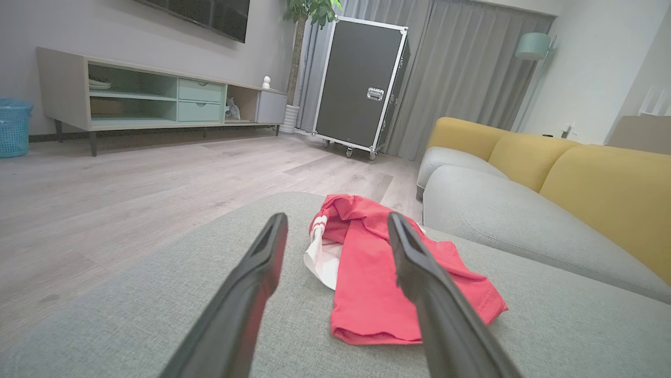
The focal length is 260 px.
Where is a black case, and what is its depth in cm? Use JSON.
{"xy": [361, 84], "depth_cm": 250.8}
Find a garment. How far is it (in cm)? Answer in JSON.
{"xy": [366, 284], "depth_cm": 27.2}
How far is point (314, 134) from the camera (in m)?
2.793
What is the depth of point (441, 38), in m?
3.134
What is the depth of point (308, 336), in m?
0.218
